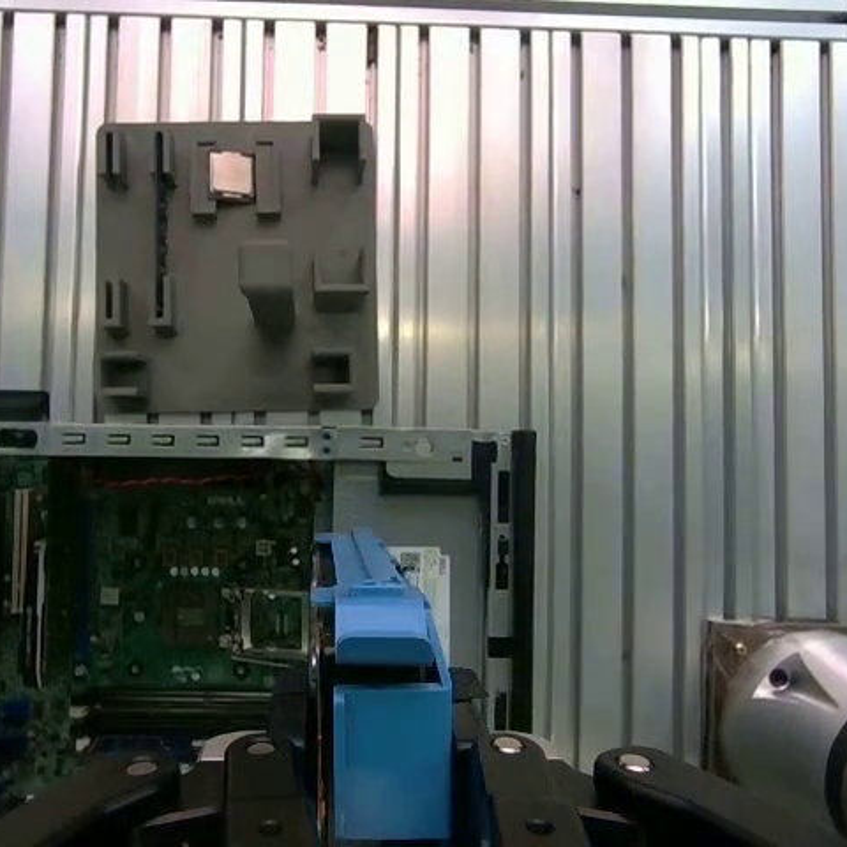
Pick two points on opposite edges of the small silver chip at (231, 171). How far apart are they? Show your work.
True span ~ 3.6 cm
Endpoints: (231, 152), (231, 200)
Apparent span = 200 - 152 = 48 px
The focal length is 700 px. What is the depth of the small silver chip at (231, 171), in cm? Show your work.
Depth = focal length * true span / apparent span = 700 * 3.6 / 48 = 52.5 cm
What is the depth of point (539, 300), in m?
0.53
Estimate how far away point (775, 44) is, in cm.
54.9
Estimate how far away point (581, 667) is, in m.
0.52
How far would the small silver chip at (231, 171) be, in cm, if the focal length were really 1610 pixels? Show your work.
Depth = focal length * true span / apparent span = 1610 * 3.6 / 48 = 120.8 cm
